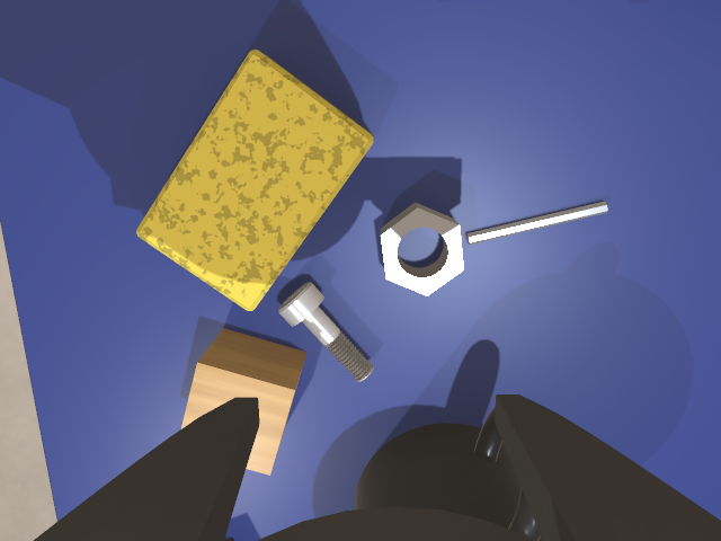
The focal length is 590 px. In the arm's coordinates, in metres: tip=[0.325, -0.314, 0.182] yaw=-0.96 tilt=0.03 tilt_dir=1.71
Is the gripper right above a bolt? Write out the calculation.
Bolt: pixel (323, 329)
Where the gripper would land: (377, 276)
Offset right in the picture ≈ -0.022 m
Offset up in the picture ≈ -0.020 m
Picture right, in the arm's axes = (cos(yaw), sin(yaw)) = (cos(-0.96), sin(-0.96)) = (0.574, -0.819)
Picture up, in the arm's axes = (-sin(yaw), cos(yaw)) = (0.819, 0.574)
Move = offset right × picture right + offset up × picture up = -0.022 × (0.574, -0.819) + (-0.020) × (0.819, 0.574) = (-0.029, 0.007) m
New position = tip + move = (0.325, -0.314) + (-0.029, 0.007) = (0.296, -0.307) m
Length of the move = √((-0.029)² + 0.007²) = 0.030 m
Lined up (within 0.02 m)? 0.030 ≥ 0.02, so no
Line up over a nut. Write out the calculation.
Nut: pixel (429, 273)
Where the gripper would land: (377, 276)
Offset right in the picture ≈ 0.022 m
Offset up in the picture ≈ 0.004 m
Picture right, in the arm's axes = (cos(yaw), sin(yaw)) = (cos(-0.96), sin(-0.96)) = (0.574, -0.819)
Picture up, in the arm's axes = (-sin(yaw), cos(yaw)) = (0.819, 0.574)
Move = offset right × picture right + offset up × picture up = 0.022 × (0.574, -0.819) + 0.004 × (0.819, 0.574) = (0.016, -0.016) m
New position = tip + move = (0.325, -0.314) + (0.016, -0.016) = (0.341, -0.330) m
Length of the move = √(0.016² + (-0.016)²) = 0.023 m
Lined up before moving (within 0.02 m)? 0.023 ≥ 0.02, so no
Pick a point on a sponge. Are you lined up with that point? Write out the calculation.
Sponge: pixel (254, 180)
Where the gripper would land: (377, 276)
Offset right in the picture ≈ -0.047 m
Offset up in the picture ≈ 0.045 m
Picture right, in the arm's axes = (cos(yaw), sin(yaw)) = (cos(-0.96), sin(-0.96)) = (0.574, -0.819)
Picture up, in the arm's axes = (-sin(yaw), cos(yaw)) = (0.819, 0.574)
Move = offset right × picture right + offset up × picture up = -0.047 × (0.574, -0.819) + 0.045 × (0.819, 0.574) = (0.010, 0.064) m
New position = tip + move = (0.325, -0.314) + (0.010, 0.064) = (0.335, -0.250) m
Length of the move = √(0.010² + 0.064²) = 0.065 m
Lined up (within 0.02 m)? 0.065 ≥ 0.02, so no
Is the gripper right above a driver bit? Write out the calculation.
Driver bit: pixel (537, 222)
Where the gripper would land: (377, 276)
Offset right in the picture ≈ 0.068 m
Offset up in the picture ≈ 0.024 m
Picture right, in the arm's axes = (cos(yaw), sin(yaw)) = (cos(-0.96), sin(-0.96)) = (0.574, -0.819)
Picture up, in the arm's axes = (-sin(yaw), cos(yaw)) = (0.819, 0.574)
Move = offset right × picture right + offset up × picture up = 0.068 × (0.574, -0.819) + 0.024 × (0.819, 0.574) = (0.059, -0.042) m
New position = tip + move = (0.325, -0.314) + (0.059, -0.042) = (0.384, -0.356) m
Length of the move = √(0.059² + (-0.042)²) = 0.072 m
Lined up (within 0.02 m)? 0.072 ≥ 0.02, so no
